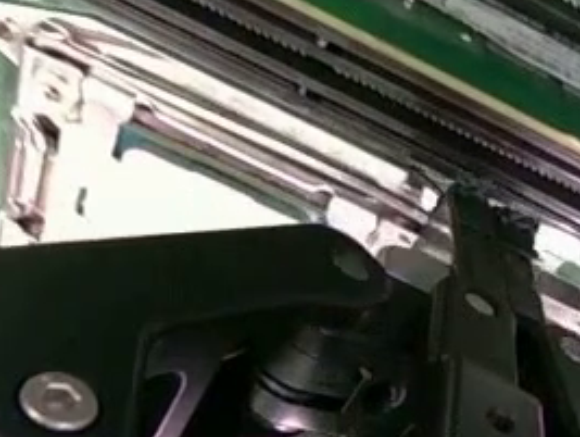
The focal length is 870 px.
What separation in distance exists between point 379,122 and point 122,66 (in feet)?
0.154

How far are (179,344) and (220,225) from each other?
8.4 cm

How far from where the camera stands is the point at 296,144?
0.536ft

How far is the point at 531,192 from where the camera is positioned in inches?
5.94

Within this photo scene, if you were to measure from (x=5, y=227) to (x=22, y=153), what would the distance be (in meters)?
0.023

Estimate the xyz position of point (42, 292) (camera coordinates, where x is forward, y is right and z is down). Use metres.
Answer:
(0.085, -0.023, 0.007)

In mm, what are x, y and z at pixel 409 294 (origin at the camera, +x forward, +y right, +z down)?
(121, 17, 11)

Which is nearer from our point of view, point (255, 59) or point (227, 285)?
point (227, 285)

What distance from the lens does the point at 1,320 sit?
0.080m

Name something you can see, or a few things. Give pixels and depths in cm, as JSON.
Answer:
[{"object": "socket", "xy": [74, 129], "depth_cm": 16.9}]

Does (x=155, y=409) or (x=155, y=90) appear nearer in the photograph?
(x=155, y=409)

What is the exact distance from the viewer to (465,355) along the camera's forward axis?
0.337 feet

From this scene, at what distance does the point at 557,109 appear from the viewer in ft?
0.370

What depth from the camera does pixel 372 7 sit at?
11.3 centimetres

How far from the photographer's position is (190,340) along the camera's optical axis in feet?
0.302

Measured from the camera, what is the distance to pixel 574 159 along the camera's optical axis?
0.471 feet

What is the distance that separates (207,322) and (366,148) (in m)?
0.074

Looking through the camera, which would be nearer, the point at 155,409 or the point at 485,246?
the point at 155,409
